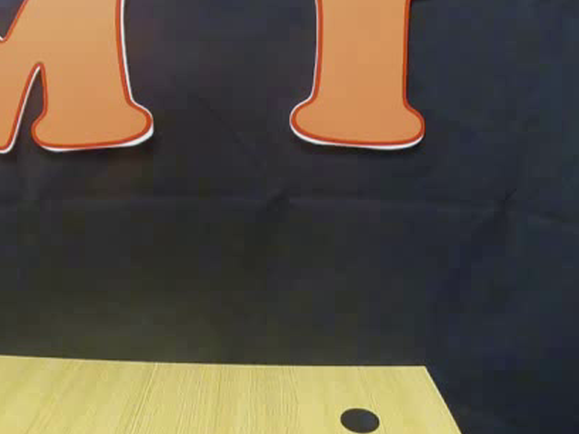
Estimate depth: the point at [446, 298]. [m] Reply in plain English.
Measured from the camera, the point at [446, 298] is 0.648 m away.

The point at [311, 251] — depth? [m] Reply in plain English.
In this image, the depth of the point at [311, 251] is roughly 0.601 m.

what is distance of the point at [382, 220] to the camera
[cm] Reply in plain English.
The point at [382, 220] sits 59.3 cm from the camera.

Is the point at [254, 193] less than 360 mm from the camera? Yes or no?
No

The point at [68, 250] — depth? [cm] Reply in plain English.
In camera coordinates, the point at [68, 250] has a depth of 57.0 cm.

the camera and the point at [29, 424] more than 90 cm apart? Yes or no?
No

